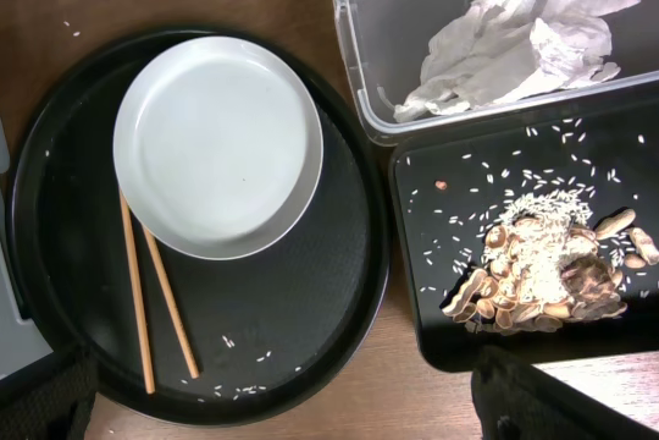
the chopstick @ (123, 203) L/R	Left.
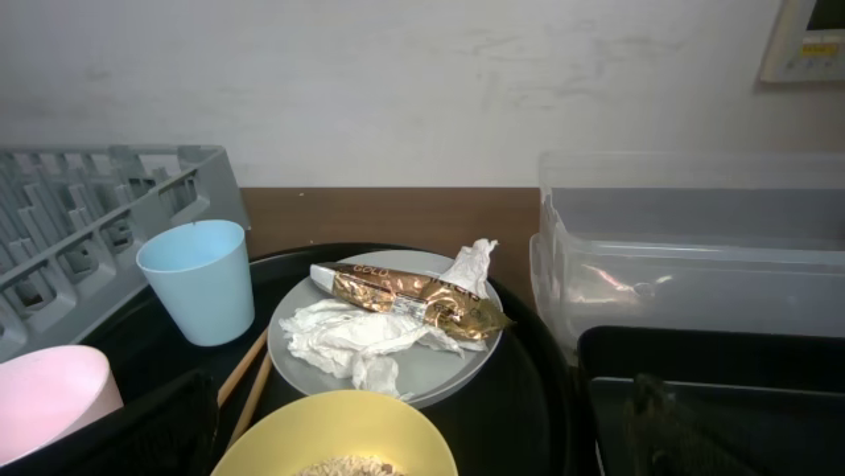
the yellow bowl @ (345, 422) L/R	Left.
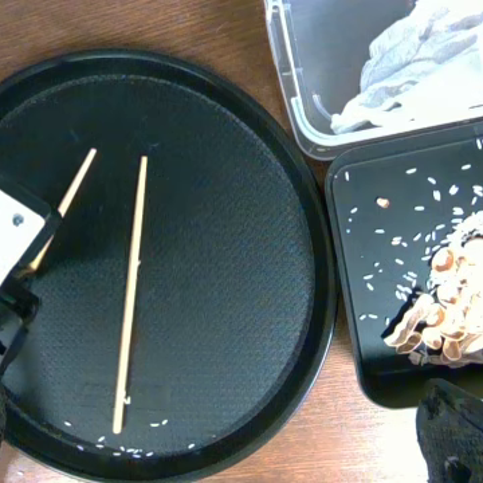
the chopstick @ (141, 176) L/R	Left.
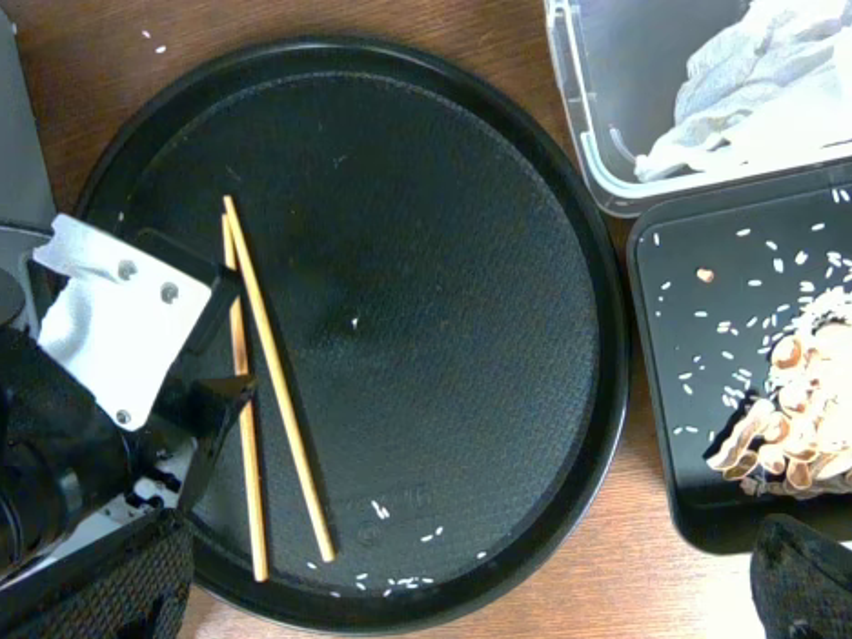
the round tray @ (430, 244) L/R	Left.
